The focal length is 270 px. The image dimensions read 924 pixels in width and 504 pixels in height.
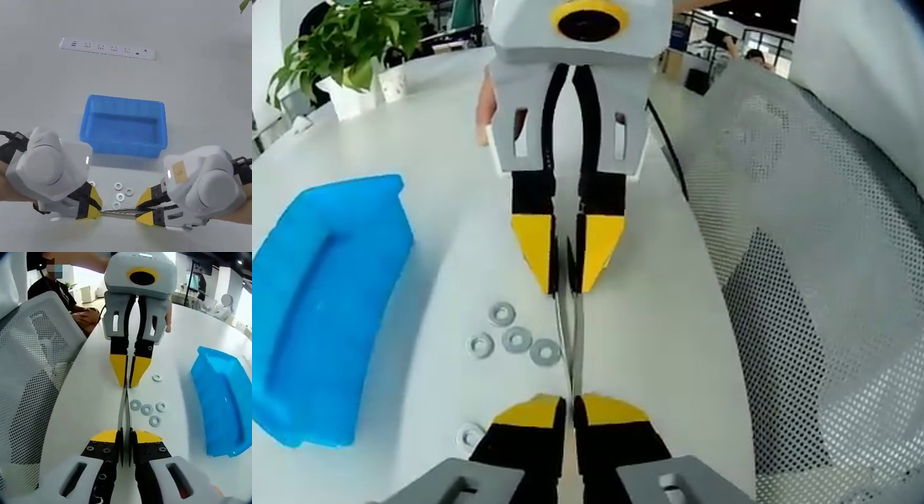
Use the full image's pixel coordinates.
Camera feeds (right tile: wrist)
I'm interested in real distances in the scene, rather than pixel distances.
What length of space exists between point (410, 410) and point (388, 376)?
0.94 inches

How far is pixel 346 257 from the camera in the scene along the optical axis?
5.88 inches

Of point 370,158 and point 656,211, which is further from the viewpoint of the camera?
point 370,158

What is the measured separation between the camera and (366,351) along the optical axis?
10.7 cm

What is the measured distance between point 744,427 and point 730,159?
0.236 m

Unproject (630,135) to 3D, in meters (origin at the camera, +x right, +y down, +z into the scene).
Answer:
(0.023, -0.060, 0.130)

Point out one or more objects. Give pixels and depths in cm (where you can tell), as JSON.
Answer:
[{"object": "tweezers", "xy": [578, 336], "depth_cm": 14.2}, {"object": "mesh office chair", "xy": [795, 259]}]

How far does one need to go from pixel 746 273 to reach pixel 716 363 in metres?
0.094

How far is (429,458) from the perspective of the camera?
8.5 centimetres

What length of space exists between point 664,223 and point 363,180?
230 mm

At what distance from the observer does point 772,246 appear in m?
0.186

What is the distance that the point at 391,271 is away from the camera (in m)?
0.140

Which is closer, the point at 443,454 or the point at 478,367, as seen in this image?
the point at 443,454

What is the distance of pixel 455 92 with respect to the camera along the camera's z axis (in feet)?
1.452

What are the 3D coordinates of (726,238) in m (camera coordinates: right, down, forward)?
(0.125, -0.014, 0.223)

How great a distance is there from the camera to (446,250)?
0.170 meters

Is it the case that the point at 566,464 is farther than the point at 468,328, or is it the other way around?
the point at 468,328

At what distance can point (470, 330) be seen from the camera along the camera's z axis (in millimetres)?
135
